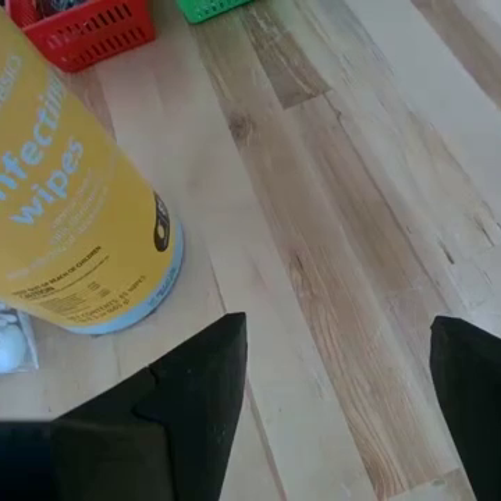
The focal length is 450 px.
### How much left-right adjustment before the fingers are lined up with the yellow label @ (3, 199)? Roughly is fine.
left by 0.12 meters

